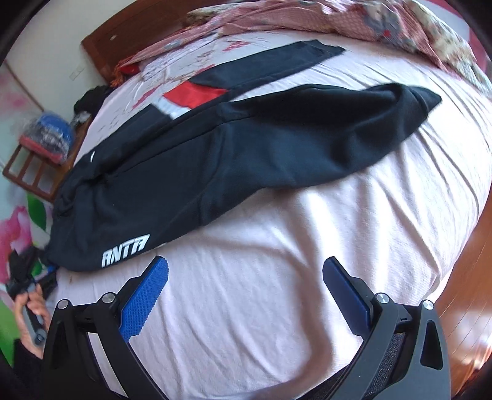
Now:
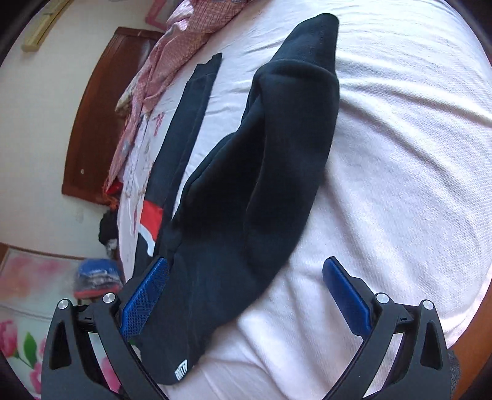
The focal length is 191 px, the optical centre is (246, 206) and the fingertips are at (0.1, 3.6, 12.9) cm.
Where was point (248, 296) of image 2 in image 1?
[325, 175]
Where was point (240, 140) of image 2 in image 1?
[364, 97]
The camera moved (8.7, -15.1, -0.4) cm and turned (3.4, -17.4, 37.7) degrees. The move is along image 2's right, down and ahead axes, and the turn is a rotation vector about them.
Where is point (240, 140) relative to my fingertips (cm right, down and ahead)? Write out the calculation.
Match in image 1: (364, 97)
Lens distortion: too large to triangulate
Depth by eye ≈ 13.5 cm
Right of the camera ≈ -0.4 cm
Down from the camera ≈ -4.9 cm
Offset = (right, down, depth) − fingertips = (-0.4, -4.9, 13.5) − (0.1, 3.6, 12.9) = (-0.5, -8.5, 0.6) cm
Between the fingers? no
